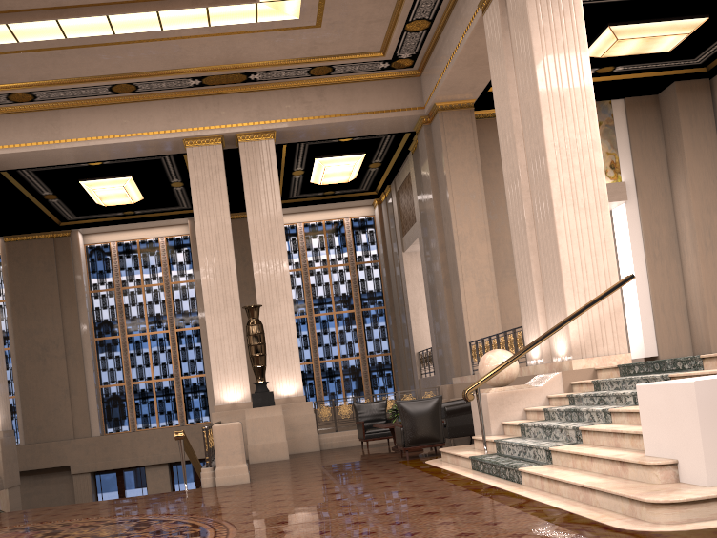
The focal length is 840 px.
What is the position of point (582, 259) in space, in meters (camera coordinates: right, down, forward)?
(2.72, -0.10, 10.48)

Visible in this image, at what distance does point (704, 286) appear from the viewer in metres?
16.7

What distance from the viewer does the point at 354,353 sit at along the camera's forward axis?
23.8 meters

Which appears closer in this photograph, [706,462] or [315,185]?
[706,462]

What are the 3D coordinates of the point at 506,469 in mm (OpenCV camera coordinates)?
(1412, 1906, 7902)

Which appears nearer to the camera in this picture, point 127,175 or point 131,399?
point 127,175

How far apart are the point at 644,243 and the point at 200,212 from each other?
8.94 meters

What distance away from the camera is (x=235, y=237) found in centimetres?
2330

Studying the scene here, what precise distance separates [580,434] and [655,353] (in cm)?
1035

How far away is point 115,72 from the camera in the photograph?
15578 mm

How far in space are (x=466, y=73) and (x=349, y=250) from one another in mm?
9594

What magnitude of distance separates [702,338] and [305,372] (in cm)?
1076

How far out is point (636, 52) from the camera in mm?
15377

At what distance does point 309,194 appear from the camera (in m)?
23.0

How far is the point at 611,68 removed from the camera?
652 inches

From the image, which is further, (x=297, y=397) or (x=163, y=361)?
(x=163, y=361)

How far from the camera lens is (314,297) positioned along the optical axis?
2395cm

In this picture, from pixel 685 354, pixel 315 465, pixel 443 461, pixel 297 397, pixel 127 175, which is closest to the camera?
pixel 443 461

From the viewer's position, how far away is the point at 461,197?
1644 cm

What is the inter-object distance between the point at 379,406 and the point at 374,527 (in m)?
9.40

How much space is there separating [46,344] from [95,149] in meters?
7.84

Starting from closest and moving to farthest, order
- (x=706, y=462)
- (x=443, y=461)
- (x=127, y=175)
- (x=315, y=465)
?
(x=706, y=462) < (x=443, y=461) < (x=315, y=465) < (x=127, y=175)

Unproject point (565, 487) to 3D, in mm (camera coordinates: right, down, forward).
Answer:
(1594, 1678, 6387)
